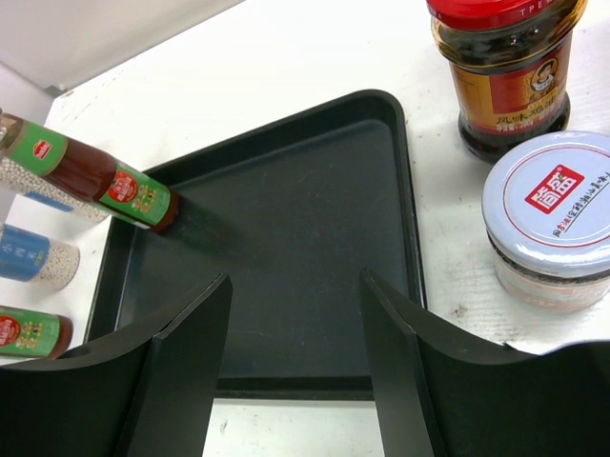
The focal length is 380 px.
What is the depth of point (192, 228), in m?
0.393
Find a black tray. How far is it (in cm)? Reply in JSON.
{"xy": [297, 204], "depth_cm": 33.5}
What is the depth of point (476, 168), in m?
0.269
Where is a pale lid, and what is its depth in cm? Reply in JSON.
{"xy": [547, 189], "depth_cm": 15.2}
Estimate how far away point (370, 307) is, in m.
0.125
